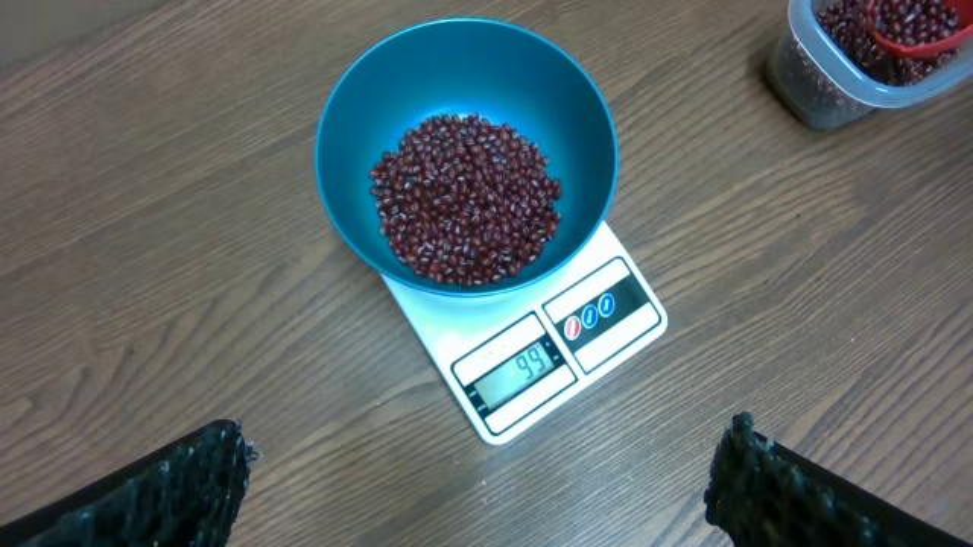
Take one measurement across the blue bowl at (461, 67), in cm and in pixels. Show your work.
True size ≈ 16.7 cm
Edges: (316, 157), (619, 157)
Size in the image = 619 - 316 = 303 px
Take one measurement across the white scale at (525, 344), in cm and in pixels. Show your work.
True size ≈ 15.1 cm
Edges: (437, 365), (624, 251)
Size in the image = sqrt((624 - 437)^2 + (365 - 251)^2) = 219 px
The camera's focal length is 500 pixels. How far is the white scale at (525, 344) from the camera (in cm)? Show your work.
Depth = focal length * true size / size in the image = 500 * 15.1 / 219 = 34.5 cm
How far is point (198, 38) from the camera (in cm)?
40.1
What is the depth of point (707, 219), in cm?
38.0
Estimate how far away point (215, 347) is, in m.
0.339
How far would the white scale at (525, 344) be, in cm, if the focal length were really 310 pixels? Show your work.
Depth = focal length * true size / size in the image = 310 * 15.1 / 219 = 21.4 cm
